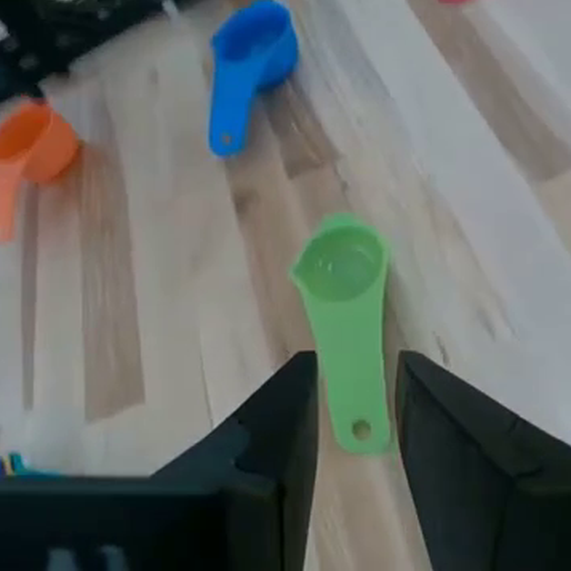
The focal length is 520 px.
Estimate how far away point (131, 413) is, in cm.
32.4
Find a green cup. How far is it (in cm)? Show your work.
Pixel: (339, 269)
Edge pixels: (340, 215), (340, 445)
Apparent size = 445 − 215 = 230 px
Real size ≈ 12.9 cm
Distance from the camera = focal length × real size ÷ apparent size = 520 × 12.9 ÷ 230 = 29.2 cm
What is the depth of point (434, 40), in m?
0.370
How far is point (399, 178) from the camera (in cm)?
33.0
